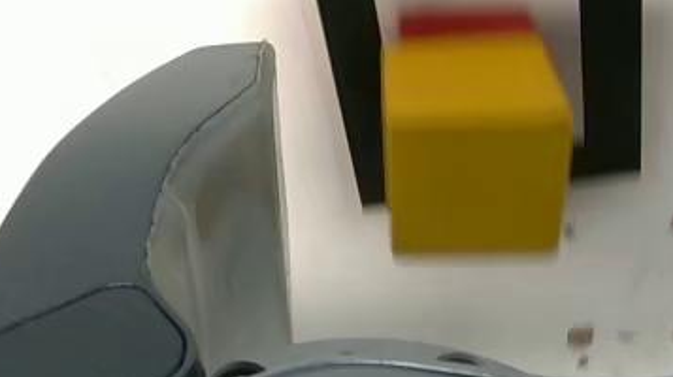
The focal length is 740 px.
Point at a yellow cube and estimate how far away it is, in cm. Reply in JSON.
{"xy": [479, 117], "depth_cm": 18.4}
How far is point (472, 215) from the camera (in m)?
0.198
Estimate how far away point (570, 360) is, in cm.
30.3
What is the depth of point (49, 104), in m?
0.267
